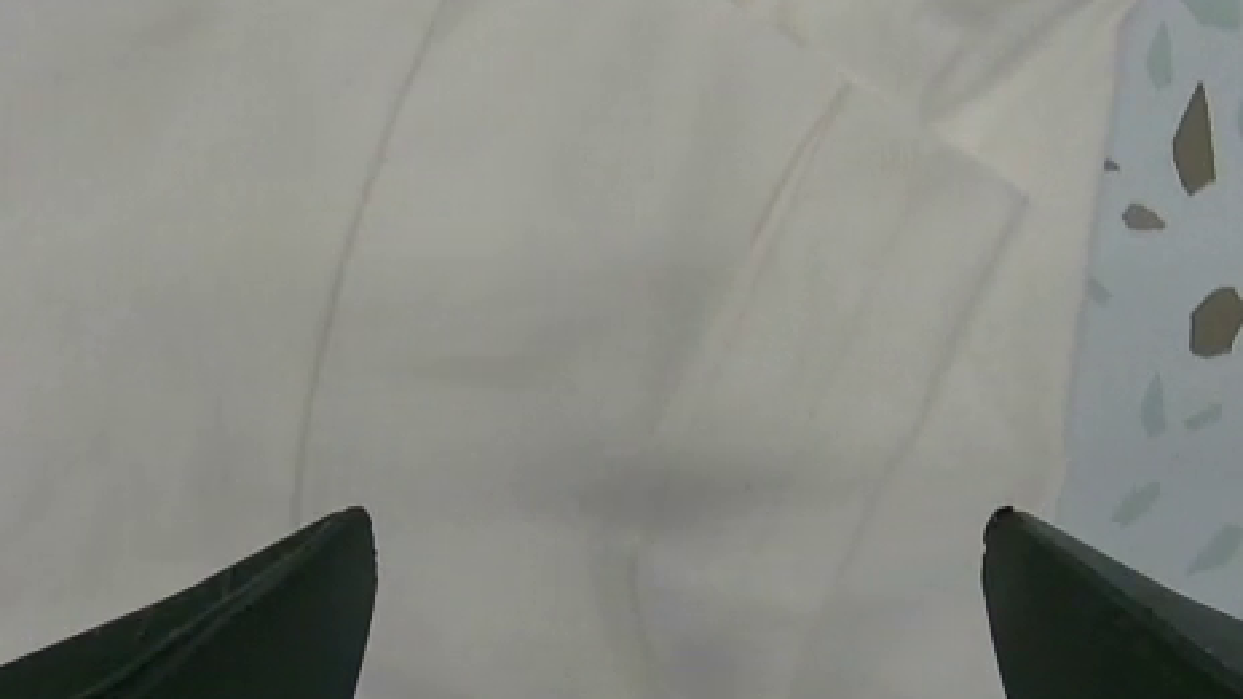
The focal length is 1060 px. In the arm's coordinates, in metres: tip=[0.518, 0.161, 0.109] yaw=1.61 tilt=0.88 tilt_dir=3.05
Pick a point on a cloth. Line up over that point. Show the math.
Cloth: at (630, 271)
Going straight down, the gripper lands at: (616, 486)
Gap right in the picture ≈ 0.004 m
Gap up in the picture ≈ 0.049 m
Picture right, in the arm's axes = (cos(yaw), sin(yaw)) = (cos(1.61), sin(1.61)) = (-0.039, 0.999)
Picture up, in the arm's axes = (-sin(yaw), cos(yaw)) = (-0.999, -0.039)
Move = gap right · picture right + gap up · picture up = 0.004 · (-0.039, 0.999) + 0.049 · (-0.999, -0.039) = (-0.049, 0.002) m
New position = tip + move = (0.518, 0.161) + (-0.049, 0.002) = (0.469, 0.163) m
Distance to move = √((-0.049)² + 0.002²) = 0.049 m
Lined up before the move (within 0.02 m)? 0.049 ≥ 0.02, so no
